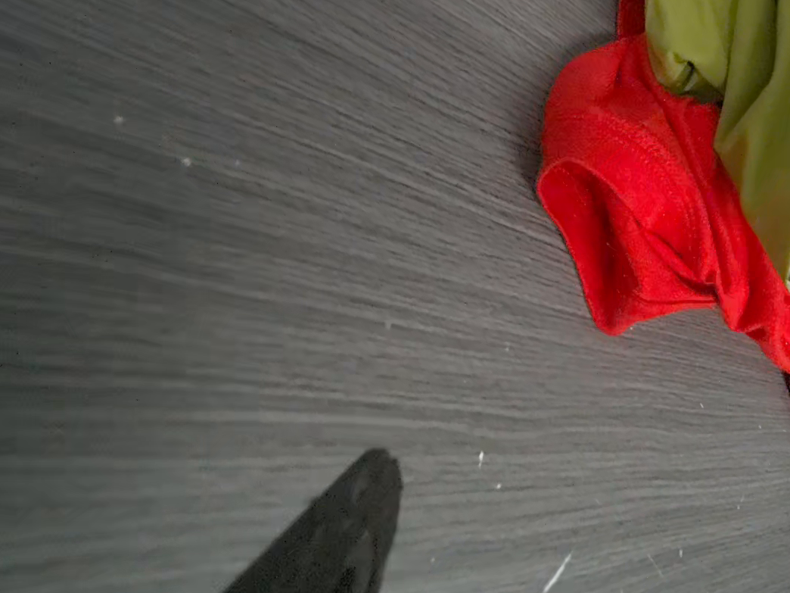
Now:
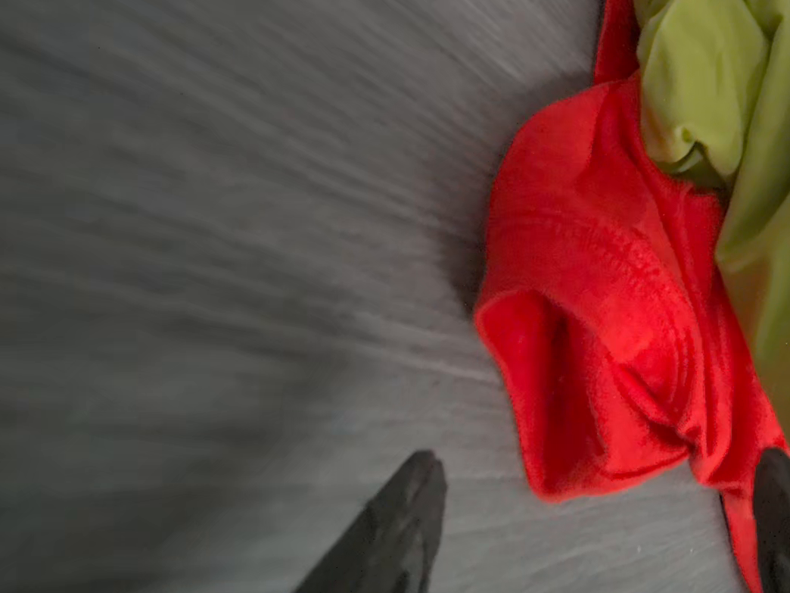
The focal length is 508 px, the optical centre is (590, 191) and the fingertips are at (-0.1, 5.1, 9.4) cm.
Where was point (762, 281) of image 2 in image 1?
[743, 153]
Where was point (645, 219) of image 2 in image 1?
[651, 119]
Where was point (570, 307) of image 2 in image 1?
[594, 171]
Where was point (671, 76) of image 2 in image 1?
[662, 17]
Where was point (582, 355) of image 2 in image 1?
[616, 220]
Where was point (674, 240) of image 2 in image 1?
[679, 135]
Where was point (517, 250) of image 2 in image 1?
[556, 140]
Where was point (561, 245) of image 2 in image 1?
[586, 135]
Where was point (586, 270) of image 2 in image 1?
[604, 150]
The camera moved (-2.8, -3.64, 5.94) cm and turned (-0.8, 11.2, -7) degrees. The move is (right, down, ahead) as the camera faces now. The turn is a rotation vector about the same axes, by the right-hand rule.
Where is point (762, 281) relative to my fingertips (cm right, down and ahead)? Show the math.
In image 1: (743, 153)
Lens distortion: small
With the camera's turn undone = (743, 153) rotated by (0.8, -11.2, 7) degrees = (644, 160)
Disparity in y = 160 - 281 = -121 px
Pixels from centre = 160 - 191 = -31 px
Depth = (focal length × move down - pixels from centre × move ahead) / disparity = (508 × (-3.64) - (-31) × 5.94) / (-121) = (-1849.12 - (-184.14)) / (-121) = -1664.98 / (-121) = 13.8 cm
Right of the camera = (x - centre x) × depth / focal length = (762 - 590) × 13.8 / 508 = 4.7 cm
Down from the camera = (y - centre y) × depth / focal length = (281 - 191) × 13.8 / 508 = 2.4 cm
From the fingertips = (right, down, depth) - fingertips = (4.7, 2.4, 13.8) - (-0.1, 5.1, 9.4) = (4.8, -2.7, 4.4) cm
Is that point where the fingertips would close? no
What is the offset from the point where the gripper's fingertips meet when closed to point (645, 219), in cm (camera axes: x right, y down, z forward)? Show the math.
In image 1: (651, 119)
Lens distortion: small, but non-square pixels can throw off triangulation
Depth ≈ 14.5 cm
Right of the camera = (x - centre x) × depth / focal length = (645 - 590) × 14.5 / 508 = 1.6 cm
Down from the camera = (y - centre y) × depth / focal length = (219 - 191) × 14.5 / 508 = 0.8 cm
From the fingertips = (right, down, depth) - fingertips = (1.6, 0.8, 14.5) - (-0.1, 5.1, 9.4) = (1.7, -4.3, 5.1) cm
Is that point where the fingertips would close? no
